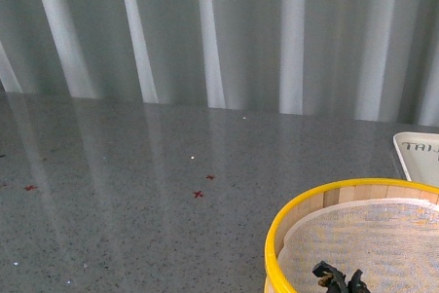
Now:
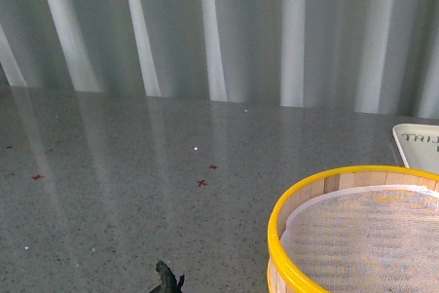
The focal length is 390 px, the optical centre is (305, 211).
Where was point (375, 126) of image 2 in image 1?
[375, 134]
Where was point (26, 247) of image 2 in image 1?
[16, 263]
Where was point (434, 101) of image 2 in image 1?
[435, 109]
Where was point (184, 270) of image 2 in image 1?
[178, 287]
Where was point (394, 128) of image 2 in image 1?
[395, 136]
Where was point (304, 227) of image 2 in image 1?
[302, 243]
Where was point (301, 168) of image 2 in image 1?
[300, 179]
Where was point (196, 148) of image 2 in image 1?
[193, 157]
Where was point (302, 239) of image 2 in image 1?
[300, 256]
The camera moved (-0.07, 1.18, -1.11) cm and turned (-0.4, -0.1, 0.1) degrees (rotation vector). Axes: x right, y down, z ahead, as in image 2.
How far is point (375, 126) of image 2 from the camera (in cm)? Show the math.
In image 1: (375, 134)
Lens distortion: small
Without the rotation = (375, 134) rotated by (0.4, 0.1, -0.1) degrees = (376, 131)
Parallax in y = 131 - 126 = 5 px, too small to triangulate
Estimated depth ≈ 70.6 cm
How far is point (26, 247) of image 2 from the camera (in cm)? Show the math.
In image 1: (16, 263)
Lens distortion: small
Without the rotation = (16, 263) rotated by (0.4, 0.1, -0.1) degrees = (17, 261)
Parallax in y = 261 - 247 = 14 px
Pixels from centre = 261 - 211 = 50 px
Depth = (focal length · move down - pixels from centre · move ahead) / parallax = (390 · 1.18 - 50 · (-1.11)) / 14 = (460.2 - (-55.5)) / 14 = 515.7 / 14 = 36.8 cm
